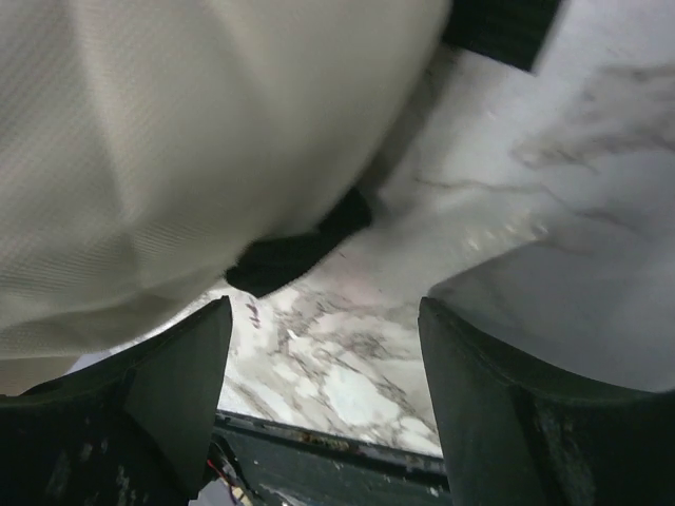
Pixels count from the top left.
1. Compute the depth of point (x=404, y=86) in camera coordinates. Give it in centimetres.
9.4
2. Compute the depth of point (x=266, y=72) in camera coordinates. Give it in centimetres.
7.5
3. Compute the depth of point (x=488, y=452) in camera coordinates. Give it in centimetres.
8.0
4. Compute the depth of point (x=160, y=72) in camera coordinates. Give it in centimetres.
6.6
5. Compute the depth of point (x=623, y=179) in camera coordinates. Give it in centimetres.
9.2
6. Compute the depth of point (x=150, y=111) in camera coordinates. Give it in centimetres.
6.9
